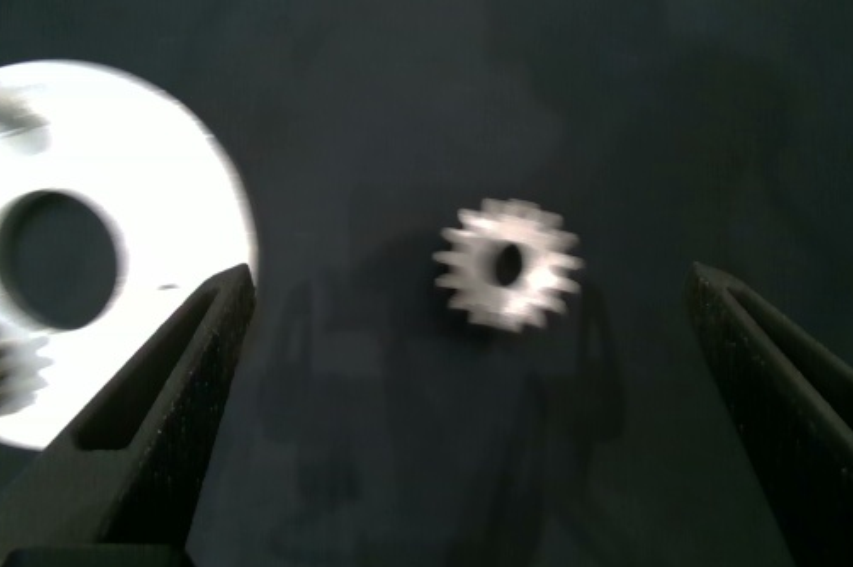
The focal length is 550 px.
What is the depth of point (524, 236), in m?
0.178
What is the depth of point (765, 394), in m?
0.093
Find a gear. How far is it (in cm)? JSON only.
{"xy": [508, 226], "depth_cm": 17.9}
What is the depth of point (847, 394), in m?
0.086
